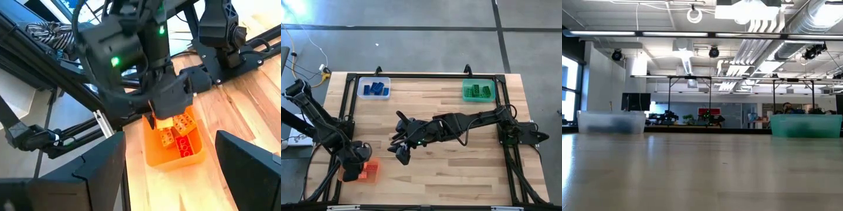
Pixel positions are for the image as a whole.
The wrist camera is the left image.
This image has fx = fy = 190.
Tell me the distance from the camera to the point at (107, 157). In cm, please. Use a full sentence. Along the camera's viewing axis, the point at (107, 157) is 8 cm out.
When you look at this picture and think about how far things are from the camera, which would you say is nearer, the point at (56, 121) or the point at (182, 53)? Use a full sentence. In the depth comparison of the point at (56, 121) and the point at (182, 53), the closer one is the point at (182, 53).
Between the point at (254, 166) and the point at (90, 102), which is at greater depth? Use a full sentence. Given the point at (254, 166) and the point at (90, 102), the farther one from the lens is the point at (90, 102).
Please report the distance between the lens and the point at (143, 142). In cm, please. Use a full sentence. The point at (143, 142) appears at a camera distance of 52 cm.
